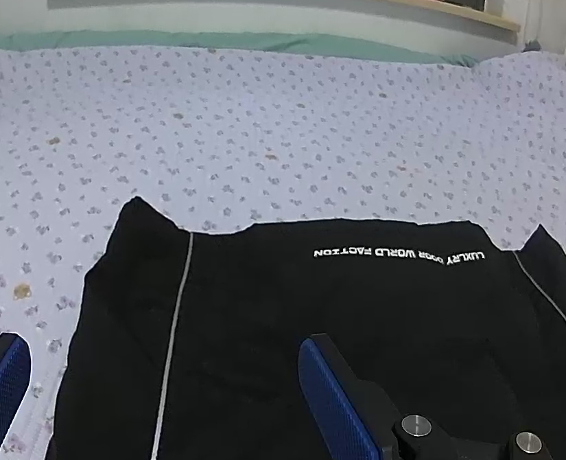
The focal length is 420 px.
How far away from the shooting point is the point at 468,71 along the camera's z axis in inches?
39.81

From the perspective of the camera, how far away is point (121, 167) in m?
0.571

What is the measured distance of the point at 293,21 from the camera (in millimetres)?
1038

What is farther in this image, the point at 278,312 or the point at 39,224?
the point at 39,224

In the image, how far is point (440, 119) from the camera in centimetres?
83.5

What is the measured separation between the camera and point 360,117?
80.6cm

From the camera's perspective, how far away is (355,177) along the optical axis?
66.0cm

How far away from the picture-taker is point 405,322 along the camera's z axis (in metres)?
0.333

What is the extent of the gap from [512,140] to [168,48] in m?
0.785

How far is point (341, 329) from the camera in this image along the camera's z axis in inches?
12.57

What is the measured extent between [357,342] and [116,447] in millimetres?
186

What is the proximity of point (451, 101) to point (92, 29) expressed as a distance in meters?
0.912

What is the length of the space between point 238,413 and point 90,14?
1.065 m

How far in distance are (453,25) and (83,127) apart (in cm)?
106.0

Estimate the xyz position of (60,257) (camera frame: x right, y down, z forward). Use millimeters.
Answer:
(-238, 30, 416)

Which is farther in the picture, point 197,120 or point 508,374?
point 197,120

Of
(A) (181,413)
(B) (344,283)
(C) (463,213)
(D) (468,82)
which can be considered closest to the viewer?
(A) (181,413)

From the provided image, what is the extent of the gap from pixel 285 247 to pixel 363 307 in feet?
0.289

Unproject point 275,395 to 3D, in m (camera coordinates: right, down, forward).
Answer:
(-0.001, 0.107, 0.264)

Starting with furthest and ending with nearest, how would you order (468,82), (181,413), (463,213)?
(468,82) > (463,213) > (181,413)

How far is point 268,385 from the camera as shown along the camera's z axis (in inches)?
10.62

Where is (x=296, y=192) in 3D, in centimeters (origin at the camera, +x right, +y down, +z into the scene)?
(1.9, -5.2, 59.8)

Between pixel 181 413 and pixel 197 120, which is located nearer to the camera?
pixel 181 413
